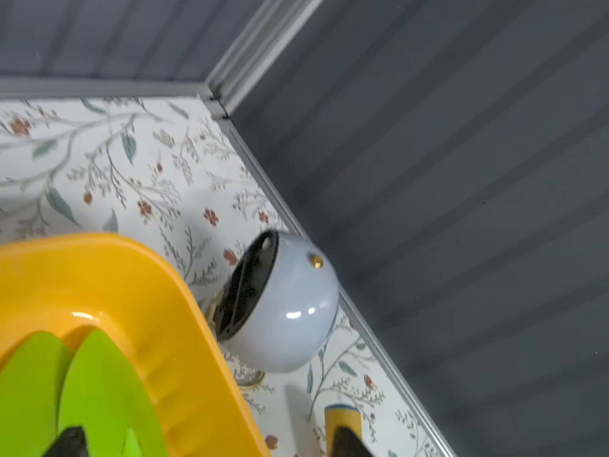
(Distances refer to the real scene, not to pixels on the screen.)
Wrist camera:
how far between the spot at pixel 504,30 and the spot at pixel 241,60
It's about 277 millimetres.
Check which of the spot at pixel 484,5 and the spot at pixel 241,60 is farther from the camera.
The spot at pixel 241,60 is more distant.
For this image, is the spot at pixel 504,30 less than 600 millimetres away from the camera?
yes
